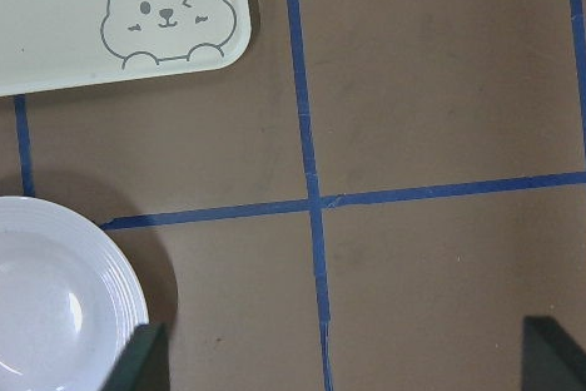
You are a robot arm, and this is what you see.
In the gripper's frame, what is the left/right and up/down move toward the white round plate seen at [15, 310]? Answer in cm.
25.6 cm left, then 14.1 cm down
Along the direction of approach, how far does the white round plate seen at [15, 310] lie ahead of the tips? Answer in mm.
326 mm
